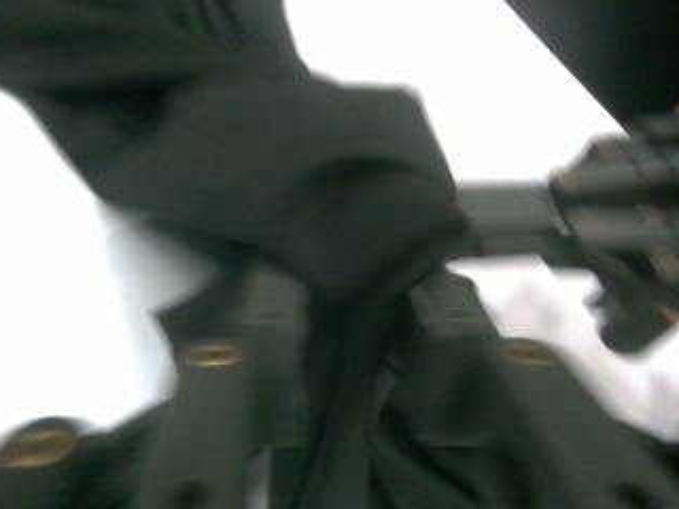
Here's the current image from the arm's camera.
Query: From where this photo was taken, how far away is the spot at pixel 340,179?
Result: ~4.2 in.
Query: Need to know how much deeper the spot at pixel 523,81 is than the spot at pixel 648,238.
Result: ~11.3 in.
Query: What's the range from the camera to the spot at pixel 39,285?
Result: ~5.7 in.
